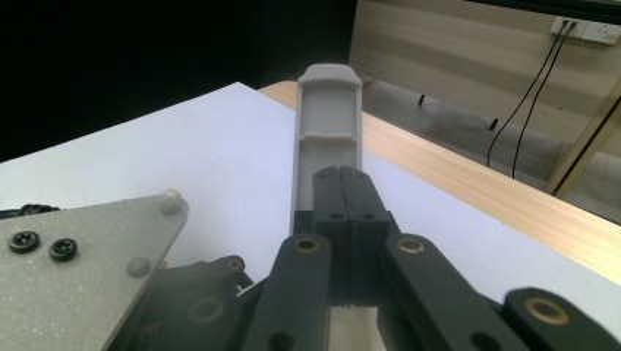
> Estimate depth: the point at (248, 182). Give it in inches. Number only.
12.2
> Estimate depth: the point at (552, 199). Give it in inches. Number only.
12.9
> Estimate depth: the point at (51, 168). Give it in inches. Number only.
12.7
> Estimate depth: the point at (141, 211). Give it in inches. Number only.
3.0
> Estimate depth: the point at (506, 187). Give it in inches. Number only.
13.4
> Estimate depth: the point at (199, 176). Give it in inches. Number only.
12.4
